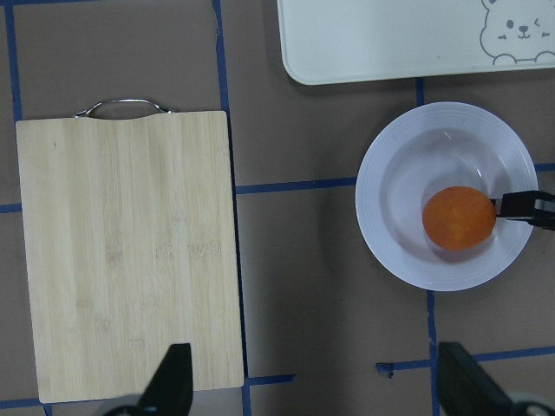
<question>to get to the round plate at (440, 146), which way does the gripper go and how far on each axis</question>
<answer>Right: 0.181 m, up: 0.096 m, forward: 0.346 m</answer>
<question>Seen from my wrist camera, is the orange above or below my line, and how far?</question>
<answer>Up: 0.021 m</answer>
<question>What forward distance along the gripper's axis separates the fingertips from the orange?</question>
<answer>0.282 m</answer>
